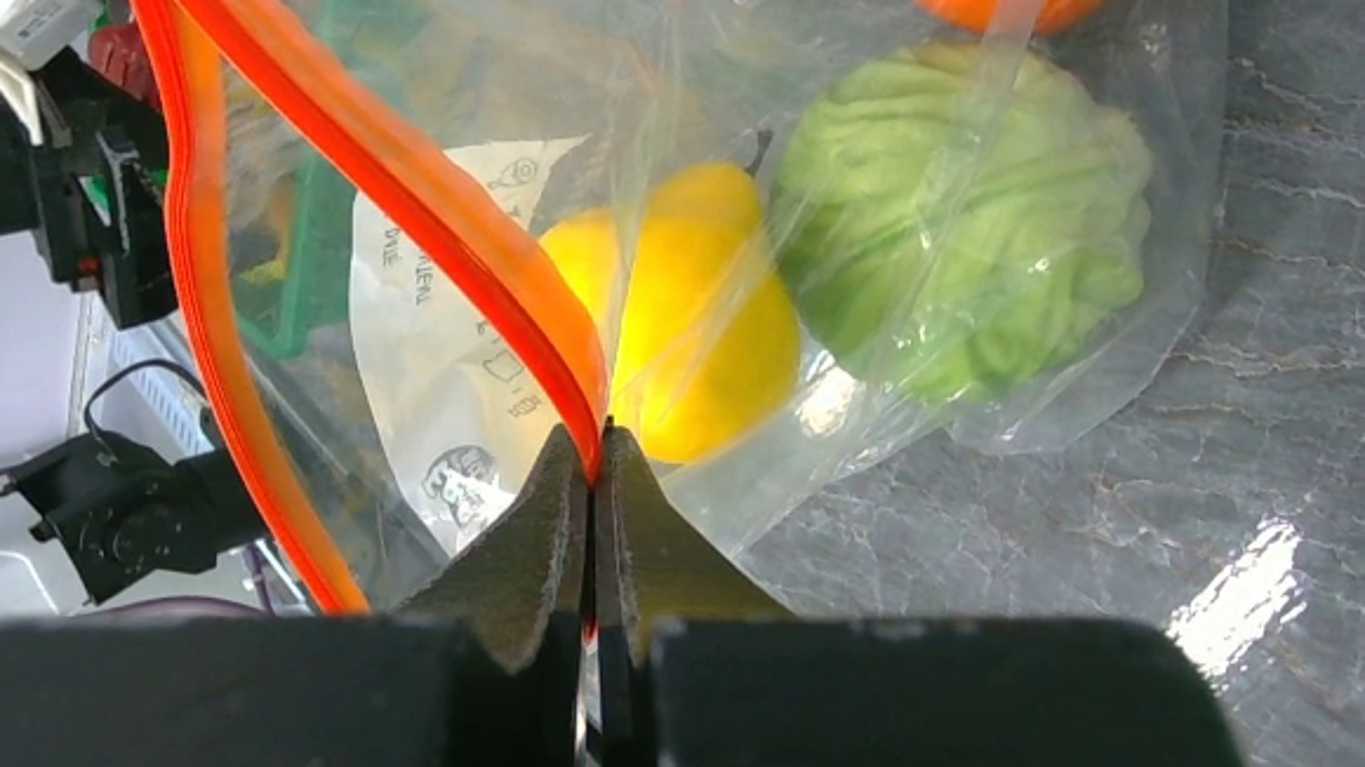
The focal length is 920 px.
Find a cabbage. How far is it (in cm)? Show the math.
Location: (959, 234)
Edge pixels: (770, 209), (1143, 238)
Apparent size = sqrt((1143 - 770)**2 + (238 - 209)**2) = 374 px
Actual size ~ 9.1 cm
Distance = focal length * actual size / apparent size = 920 * 9.1 / 374 = 22.4 cm
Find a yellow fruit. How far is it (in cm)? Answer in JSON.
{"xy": [709, 344], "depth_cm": 24.3}
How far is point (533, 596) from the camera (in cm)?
8.1
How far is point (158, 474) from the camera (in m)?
0.51
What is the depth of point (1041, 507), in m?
0.30
